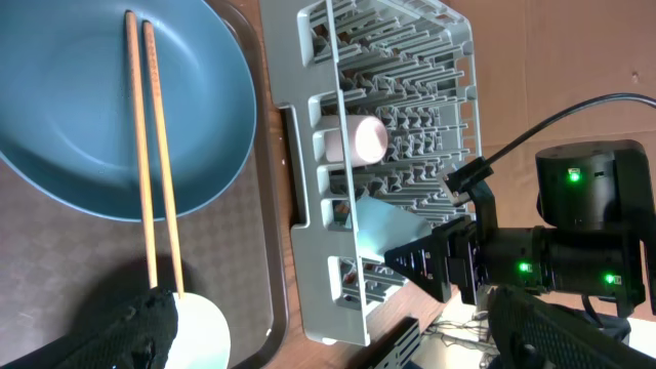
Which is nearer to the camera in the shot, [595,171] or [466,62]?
[595,171]

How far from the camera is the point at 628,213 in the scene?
0.785ft

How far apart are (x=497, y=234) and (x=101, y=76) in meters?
0.37

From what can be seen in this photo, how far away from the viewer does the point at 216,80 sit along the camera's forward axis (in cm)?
33.0

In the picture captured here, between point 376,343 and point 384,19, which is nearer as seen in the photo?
point 384,19

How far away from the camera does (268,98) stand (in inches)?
15.99

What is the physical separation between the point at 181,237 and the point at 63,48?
18.0cm

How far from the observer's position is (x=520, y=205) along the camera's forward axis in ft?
2.74

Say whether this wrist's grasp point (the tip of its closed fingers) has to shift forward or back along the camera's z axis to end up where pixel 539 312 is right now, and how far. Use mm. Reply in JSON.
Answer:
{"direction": "back", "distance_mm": 21}

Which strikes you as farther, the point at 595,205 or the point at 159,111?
the point at 159,111

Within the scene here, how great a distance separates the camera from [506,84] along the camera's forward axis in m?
0.82

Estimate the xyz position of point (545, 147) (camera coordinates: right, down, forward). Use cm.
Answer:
(51.1, -9.0, 78.4)

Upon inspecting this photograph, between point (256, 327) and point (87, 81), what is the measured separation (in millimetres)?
299

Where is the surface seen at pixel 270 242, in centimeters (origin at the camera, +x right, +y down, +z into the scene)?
(-7.2, 6.8, 39.7)

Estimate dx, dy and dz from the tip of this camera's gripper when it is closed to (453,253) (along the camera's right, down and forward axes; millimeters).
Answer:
(116, 30, 215)

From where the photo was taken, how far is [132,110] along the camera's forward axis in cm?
28.9

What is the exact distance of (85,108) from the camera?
0.862 feet

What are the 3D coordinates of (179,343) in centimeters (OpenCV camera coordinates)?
(-14.1, 14.9, 31.0)

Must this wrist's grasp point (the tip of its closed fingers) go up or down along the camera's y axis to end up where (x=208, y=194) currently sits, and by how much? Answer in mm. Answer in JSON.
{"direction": "up", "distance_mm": 26}

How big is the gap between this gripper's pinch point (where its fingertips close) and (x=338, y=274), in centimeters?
32.3

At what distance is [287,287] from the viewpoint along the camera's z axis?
40.9 cm

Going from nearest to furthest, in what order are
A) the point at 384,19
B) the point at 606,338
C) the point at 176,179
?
the point at 606,338 < the point at 176,179 < the point at 384,19

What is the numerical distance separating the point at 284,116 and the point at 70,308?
286mm

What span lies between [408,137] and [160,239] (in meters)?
0.47

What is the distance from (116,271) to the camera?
0.28 meters

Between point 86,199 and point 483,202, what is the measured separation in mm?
332

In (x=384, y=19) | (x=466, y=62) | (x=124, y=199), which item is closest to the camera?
(x=124, y=199)
